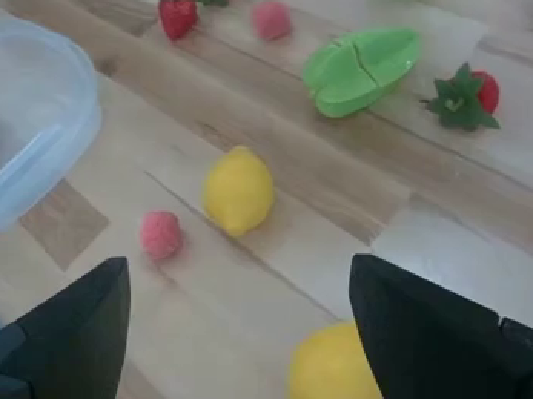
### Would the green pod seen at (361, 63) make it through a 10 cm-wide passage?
Yes.

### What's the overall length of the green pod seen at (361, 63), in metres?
0.077 m.

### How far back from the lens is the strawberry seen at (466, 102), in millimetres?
280 mm.

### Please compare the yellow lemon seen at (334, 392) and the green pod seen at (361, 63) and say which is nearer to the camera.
The yellow lemon.

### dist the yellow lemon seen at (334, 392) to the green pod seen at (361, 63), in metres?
0.190 m.

